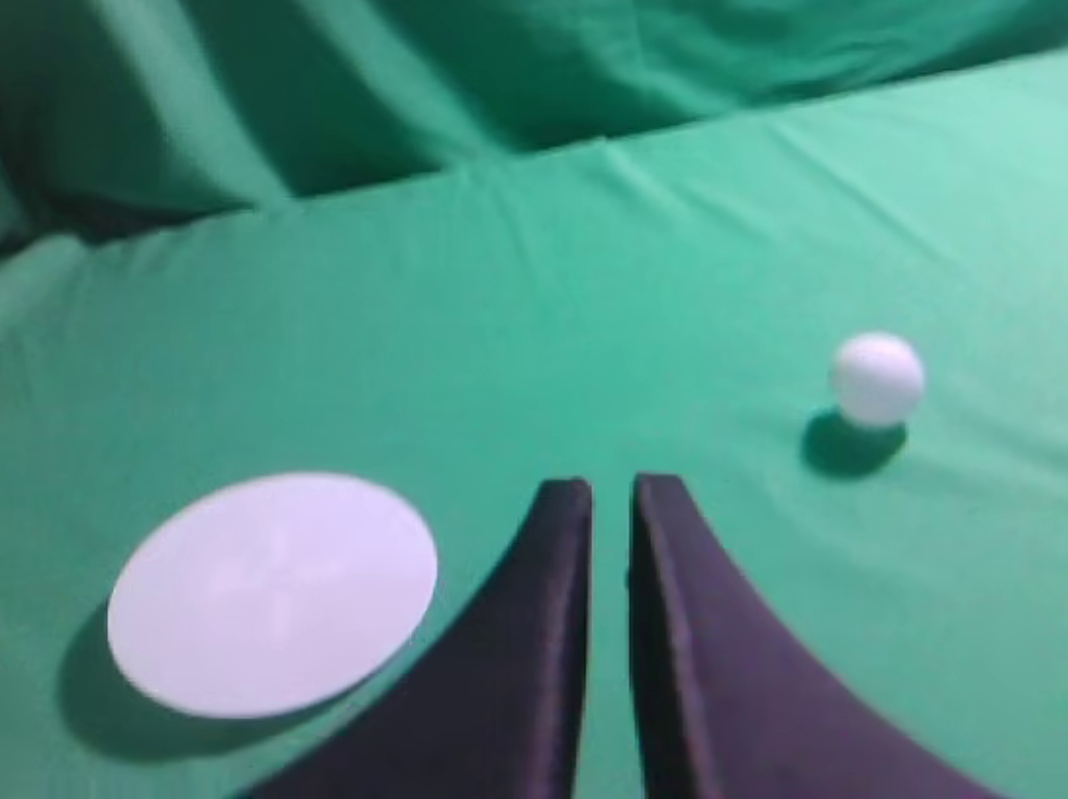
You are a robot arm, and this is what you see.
The left gripper takes the ball and the right gripper takes the round white plate @ <277, 592>, both held across their width. Which gripper is opened further, right arm or left arm?

right arm

At the same distance, could all of the round white plate @ <277, 592> be captured in a frame sized to just contain the ball?

no

Does the left half of the photo contain less or more of the round white plate @ <277, 592> than the right half?

more

Would tapping the round white plate @ <277, 592> from the left move it closer to the middle of the image?

yes

